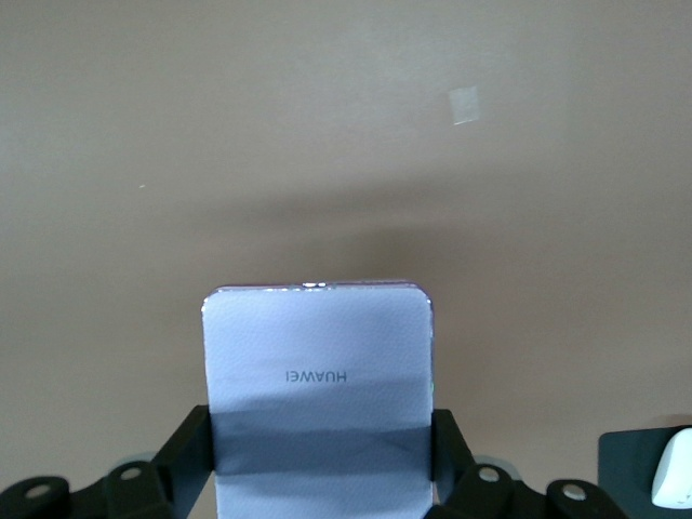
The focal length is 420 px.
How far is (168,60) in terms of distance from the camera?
382mm

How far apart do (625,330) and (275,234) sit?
0.383 meters

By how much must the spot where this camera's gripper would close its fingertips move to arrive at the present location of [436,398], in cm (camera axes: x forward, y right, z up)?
(31.5, 11.0, -9.2)

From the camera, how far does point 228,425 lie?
13.8 centimetres

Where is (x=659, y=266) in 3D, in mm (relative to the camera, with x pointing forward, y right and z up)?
(418, 312, -2)

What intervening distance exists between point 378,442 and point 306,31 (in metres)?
0.355

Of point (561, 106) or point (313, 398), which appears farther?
point (561, 106)

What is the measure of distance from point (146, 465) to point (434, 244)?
34.9 centimetres

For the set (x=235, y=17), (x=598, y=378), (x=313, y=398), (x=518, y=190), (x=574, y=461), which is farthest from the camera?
(x=574, y=461)

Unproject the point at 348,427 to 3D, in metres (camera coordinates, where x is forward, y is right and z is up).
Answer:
(0.137, 0.000, -0.054)

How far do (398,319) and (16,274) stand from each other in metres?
0.500

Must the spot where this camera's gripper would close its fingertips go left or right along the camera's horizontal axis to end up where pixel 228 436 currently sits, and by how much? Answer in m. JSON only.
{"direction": "left", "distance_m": 0.030}

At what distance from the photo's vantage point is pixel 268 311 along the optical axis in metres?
0.133

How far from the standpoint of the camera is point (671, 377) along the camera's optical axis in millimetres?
455

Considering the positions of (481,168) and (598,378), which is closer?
(481,168)

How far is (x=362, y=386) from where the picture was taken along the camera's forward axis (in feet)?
0.442

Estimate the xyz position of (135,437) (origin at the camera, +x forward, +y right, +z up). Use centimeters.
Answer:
(51.8, -26.6, -21.6)

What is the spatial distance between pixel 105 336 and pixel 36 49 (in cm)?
29.6

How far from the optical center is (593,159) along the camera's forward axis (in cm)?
39.0

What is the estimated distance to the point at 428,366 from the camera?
0.134 meters

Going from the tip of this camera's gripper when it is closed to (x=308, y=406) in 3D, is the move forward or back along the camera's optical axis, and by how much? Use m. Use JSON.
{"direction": "back", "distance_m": 0.028}

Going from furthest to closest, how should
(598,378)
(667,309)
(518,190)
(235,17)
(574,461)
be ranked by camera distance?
(574,461) > (598,378) > (667,309) > (518,190) > (235,17)

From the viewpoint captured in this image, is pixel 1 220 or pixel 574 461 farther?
pixel 574 461

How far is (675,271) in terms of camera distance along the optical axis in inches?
16.51

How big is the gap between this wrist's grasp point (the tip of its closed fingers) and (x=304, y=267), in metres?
0.283

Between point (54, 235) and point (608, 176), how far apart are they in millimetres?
563

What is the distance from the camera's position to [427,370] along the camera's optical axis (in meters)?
0.134
